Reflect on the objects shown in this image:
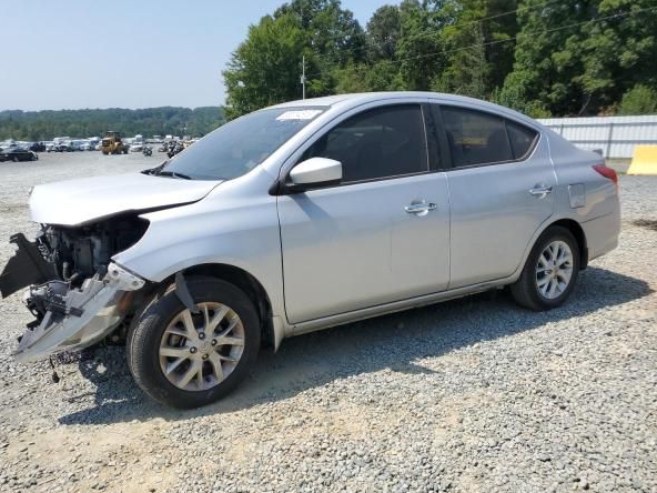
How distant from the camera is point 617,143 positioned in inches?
911

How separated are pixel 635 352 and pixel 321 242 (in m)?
2.41

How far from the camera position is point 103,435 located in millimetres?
3084

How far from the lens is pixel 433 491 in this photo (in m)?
2.57

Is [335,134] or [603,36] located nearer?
[335,134]

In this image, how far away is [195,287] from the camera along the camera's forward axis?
3.23 m

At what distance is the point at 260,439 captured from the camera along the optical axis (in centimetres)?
300

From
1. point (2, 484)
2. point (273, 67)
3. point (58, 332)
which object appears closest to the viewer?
point (2, 484)

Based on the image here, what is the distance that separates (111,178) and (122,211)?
1153mm

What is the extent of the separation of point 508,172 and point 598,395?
6.14ft

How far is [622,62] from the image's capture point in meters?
38.7

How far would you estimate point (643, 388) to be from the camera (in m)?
3.49

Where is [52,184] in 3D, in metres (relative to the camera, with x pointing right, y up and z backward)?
(-2.09, 0.47, -4.17)

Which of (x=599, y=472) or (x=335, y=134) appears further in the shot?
(x=335, y=134)

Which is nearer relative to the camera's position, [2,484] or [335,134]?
[2,484]

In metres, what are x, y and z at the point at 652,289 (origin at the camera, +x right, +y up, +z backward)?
(3.16, -0.42, -5.47)

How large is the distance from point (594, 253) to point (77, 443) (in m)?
4.44

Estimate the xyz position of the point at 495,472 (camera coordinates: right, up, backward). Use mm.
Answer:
(809, -1095, -2701)

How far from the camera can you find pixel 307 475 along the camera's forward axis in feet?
8.84

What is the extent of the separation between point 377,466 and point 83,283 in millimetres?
2015

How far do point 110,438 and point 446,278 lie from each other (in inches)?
99.6

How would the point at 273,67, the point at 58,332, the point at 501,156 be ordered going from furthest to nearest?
the point at 273,67 > the point at 501,156 > the point at 58,332

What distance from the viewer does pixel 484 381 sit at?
3599mm
